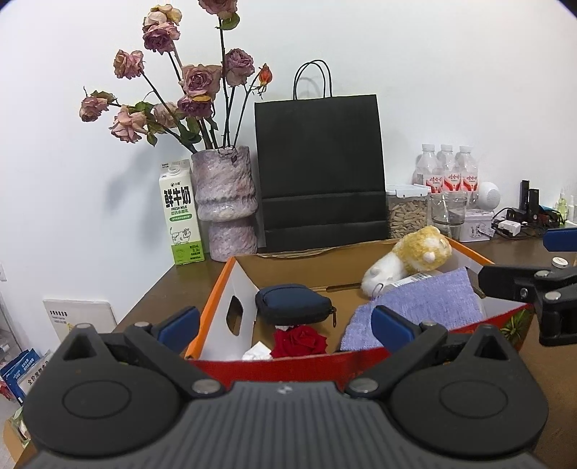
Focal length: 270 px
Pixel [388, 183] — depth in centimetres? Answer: 63.9
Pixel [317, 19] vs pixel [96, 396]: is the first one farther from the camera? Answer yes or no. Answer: yes
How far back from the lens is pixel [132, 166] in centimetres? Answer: 63.2
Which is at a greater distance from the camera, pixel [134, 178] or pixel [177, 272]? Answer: pixel [134, 178]
